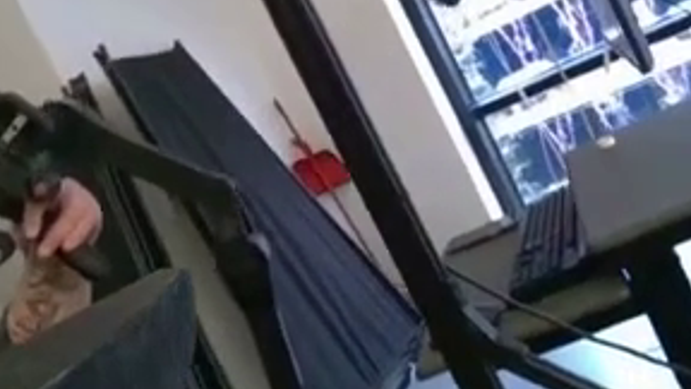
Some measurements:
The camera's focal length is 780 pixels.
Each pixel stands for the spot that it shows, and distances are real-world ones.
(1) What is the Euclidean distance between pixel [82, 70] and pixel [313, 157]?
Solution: 4.6 feet
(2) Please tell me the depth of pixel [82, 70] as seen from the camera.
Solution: 10.9 feet
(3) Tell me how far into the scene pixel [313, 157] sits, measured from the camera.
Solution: 14.2 feet
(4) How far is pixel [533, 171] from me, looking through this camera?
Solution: 13.4 feet
